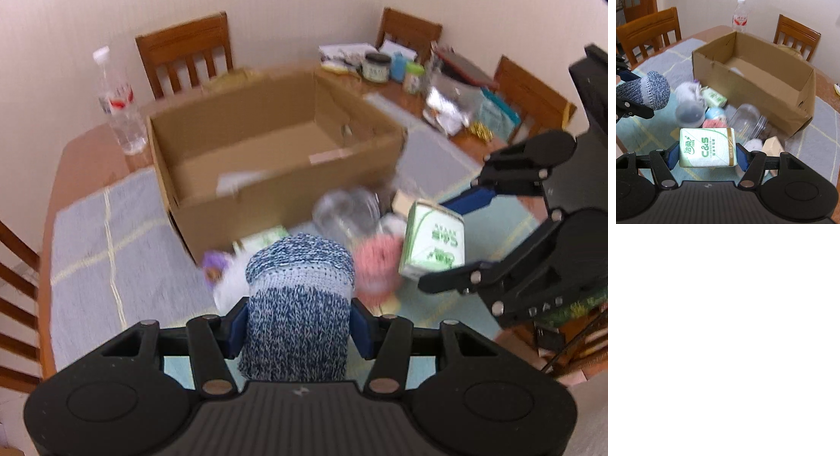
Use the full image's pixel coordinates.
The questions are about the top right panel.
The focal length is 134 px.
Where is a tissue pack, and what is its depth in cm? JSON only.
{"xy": [707, 147], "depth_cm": 12.8}
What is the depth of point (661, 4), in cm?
134.8
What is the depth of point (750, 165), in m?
0.07
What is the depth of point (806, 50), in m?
0.81
